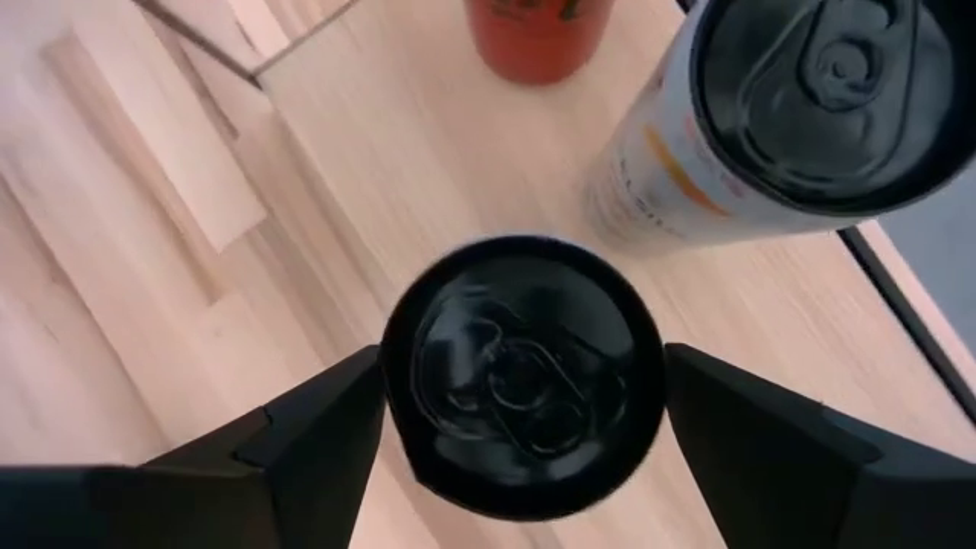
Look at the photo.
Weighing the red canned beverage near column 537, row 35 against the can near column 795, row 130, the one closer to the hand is the can.
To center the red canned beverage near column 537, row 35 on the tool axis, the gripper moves 0.9 cm to the right and 7.5 cm up.
